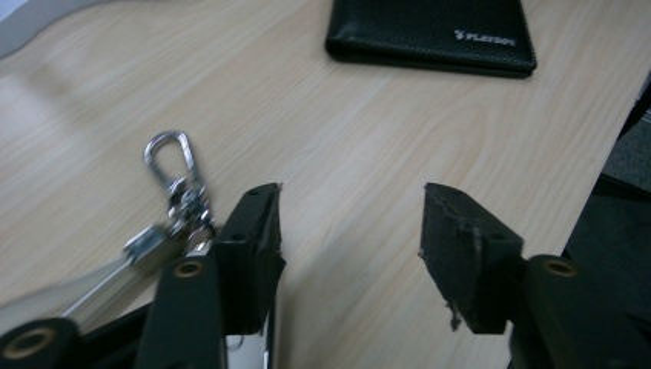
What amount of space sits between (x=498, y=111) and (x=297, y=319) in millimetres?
143

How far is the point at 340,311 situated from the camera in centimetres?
12.6

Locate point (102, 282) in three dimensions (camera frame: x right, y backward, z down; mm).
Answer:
(-80, -118, 35)

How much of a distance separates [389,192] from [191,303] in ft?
0.35

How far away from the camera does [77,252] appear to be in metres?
0.14

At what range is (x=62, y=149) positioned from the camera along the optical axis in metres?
0.16

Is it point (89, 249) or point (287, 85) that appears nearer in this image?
point (89, 249)

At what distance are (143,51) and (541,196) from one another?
0.740 ft

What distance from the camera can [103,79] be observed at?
7.26 inches

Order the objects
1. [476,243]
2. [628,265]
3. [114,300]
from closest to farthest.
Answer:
[476,243] → [114,300] → [628,265]

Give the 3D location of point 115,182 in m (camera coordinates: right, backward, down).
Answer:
(-0.097, -0.153, -0.001)

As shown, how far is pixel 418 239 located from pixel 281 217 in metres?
0.06

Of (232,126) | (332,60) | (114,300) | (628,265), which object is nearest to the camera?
(114,300)

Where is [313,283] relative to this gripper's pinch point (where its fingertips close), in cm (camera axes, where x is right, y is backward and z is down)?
(-1.4, -1.7, 3.1)

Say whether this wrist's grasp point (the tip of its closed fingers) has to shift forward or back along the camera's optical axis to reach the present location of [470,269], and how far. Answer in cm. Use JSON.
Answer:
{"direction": "back", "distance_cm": 3.9}

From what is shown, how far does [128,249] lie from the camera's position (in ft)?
0.40

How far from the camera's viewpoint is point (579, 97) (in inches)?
7.03

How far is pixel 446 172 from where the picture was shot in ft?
0.51

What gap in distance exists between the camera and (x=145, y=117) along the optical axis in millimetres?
171

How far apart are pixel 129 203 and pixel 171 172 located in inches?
0.86

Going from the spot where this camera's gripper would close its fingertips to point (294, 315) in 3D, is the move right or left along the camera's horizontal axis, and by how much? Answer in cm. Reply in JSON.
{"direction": "left", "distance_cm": 2.1}

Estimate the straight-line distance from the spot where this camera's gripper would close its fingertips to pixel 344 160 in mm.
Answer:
49

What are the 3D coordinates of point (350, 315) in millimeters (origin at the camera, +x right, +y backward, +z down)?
(9, -125, 49)

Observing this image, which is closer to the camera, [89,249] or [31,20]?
[89,249]

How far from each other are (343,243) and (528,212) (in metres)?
0.08

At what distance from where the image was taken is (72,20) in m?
0.21

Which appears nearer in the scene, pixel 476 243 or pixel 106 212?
pixel 476 243
